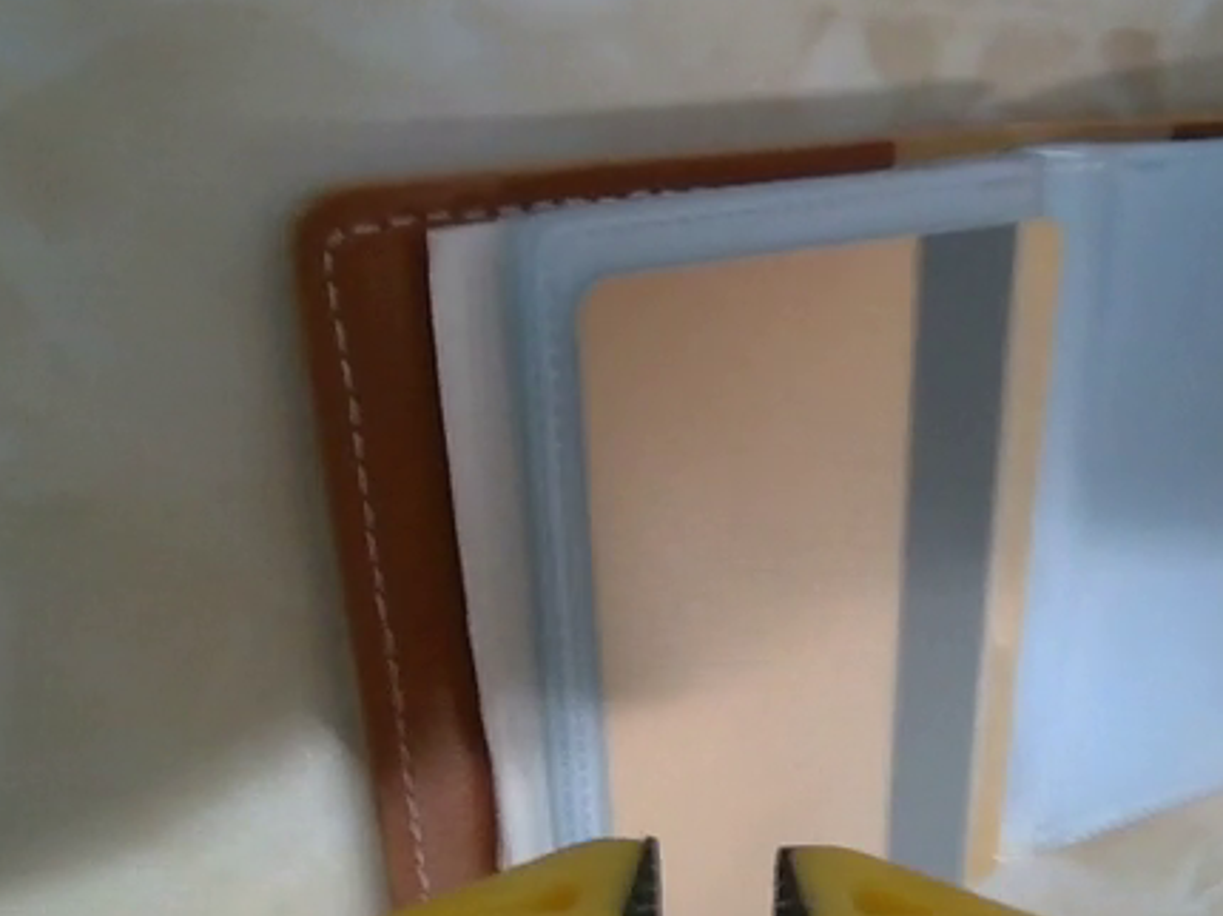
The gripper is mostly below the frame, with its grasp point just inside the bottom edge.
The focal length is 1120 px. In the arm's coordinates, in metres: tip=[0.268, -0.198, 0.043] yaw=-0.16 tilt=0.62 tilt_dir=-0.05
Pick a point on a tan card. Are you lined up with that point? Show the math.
Tan card: pixel (743, 564)
Spot straight below the gripper: (597, 773)
Error right in the image: about 0.016 m
Error up in the image: about 0.019 m
Image right, in the arm's axes = (cos(yaw), sin(yaw)) = (cos(-0.16), sin(-0.16)) = (0.987, -0.159)
Image up, in the arm's axes = (-sin(yaw), cos(yaw)) = (0.159, 0.987)
Move = error right * image right + error up * image up = 0.016 * (0.987, -0.159) + 0.019 * (0.159, 0.987) = (0.019, 0.016) m
Goal = tip + move = (0.268, -0.198) + (0.019, 0.016) = (0.287, -0.182) m
Distance to move = sqrt(0.019^2 + 0.016^2) = 0.025 m
Lined up (within 0.02 m)? 0.025 >= 0.02, so no
